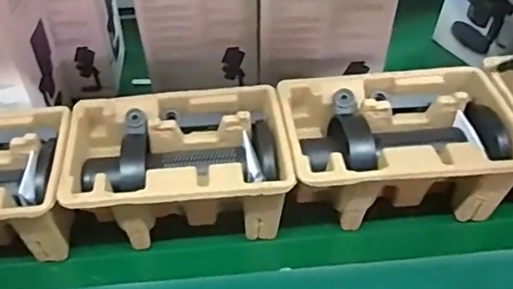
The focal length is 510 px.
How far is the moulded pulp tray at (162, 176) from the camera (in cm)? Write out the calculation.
Endpoints: (59, 182), (294, 164)
Physical size ≈ 25.7 cm
Size in the image = √((294 − 59)² + (182 − 164)²) = 236 px
Distance from the camera = focal length × physical size ÷ size in the image = 510 × 25.7 ÷ 236 = 55.5 cm
